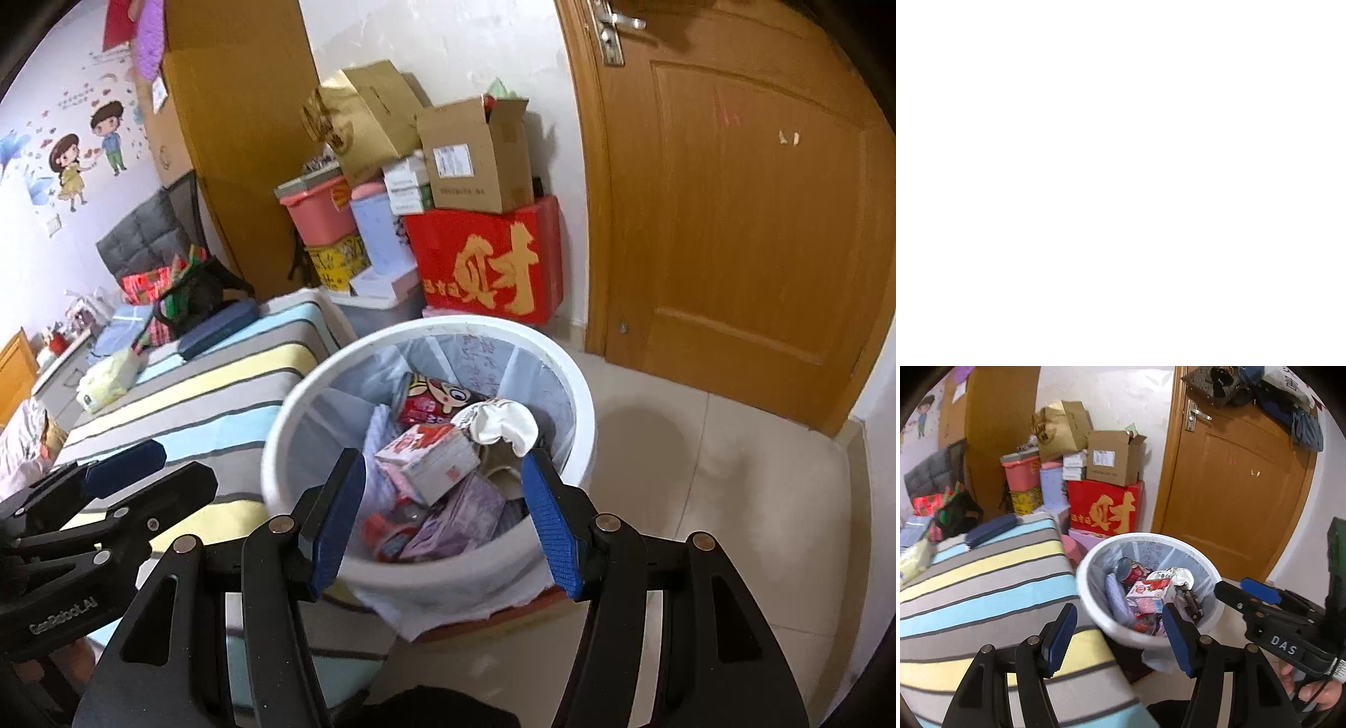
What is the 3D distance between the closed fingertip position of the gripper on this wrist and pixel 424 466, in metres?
0.091

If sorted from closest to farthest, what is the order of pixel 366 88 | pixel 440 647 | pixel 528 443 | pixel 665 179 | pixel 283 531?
1. pixel 283 531
2. pixel 528 443
3. pixel 440 647
4. pixel 665 179
5. pixel 366 88

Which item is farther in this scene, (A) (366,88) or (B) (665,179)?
(A) (366,88)

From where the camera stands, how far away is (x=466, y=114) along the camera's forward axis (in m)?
0.557

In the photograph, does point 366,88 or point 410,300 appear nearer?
point 366,88

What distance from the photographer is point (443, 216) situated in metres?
0.795

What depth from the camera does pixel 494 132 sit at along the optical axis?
56.2 centimetres

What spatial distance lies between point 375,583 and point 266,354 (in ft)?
0.961

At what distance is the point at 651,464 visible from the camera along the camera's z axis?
2.139 feet

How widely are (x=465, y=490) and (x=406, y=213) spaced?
81.5 centimetres

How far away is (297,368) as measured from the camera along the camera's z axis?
1.077 ft

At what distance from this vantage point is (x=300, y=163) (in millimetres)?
983

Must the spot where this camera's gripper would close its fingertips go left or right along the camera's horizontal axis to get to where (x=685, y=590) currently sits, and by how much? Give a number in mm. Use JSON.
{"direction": "right", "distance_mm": 56}

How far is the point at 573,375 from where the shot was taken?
22.0 centimetres

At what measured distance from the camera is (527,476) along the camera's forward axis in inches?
4.40

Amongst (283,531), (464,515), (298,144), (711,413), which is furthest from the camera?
(298,144)

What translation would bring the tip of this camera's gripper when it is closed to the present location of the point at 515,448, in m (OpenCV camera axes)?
(0.051, 0.017, 0.099)

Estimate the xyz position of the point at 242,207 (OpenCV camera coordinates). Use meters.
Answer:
(-0.637, -0.527, 0.892)

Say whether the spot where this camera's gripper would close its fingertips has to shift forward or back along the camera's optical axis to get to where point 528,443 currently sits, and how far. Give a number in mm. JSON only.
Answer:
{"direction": "forward", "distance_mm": 99}

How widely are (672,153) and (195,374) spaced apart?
2.990 ft

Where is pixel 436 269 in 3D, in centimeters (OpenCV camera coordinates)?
(-1.3, -28.4, 93.9)

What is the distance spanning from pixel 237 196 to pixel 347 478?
1.145 m

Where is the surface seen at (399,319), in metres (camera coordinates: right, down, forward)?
(-0.121, -0.152, 1.022)

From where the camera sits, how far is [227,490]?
0.689 ft

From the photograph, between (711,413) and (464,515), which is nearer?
(464,515)

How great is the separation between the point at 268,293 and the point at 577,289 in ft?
3.281

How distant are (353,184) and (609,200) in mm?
711
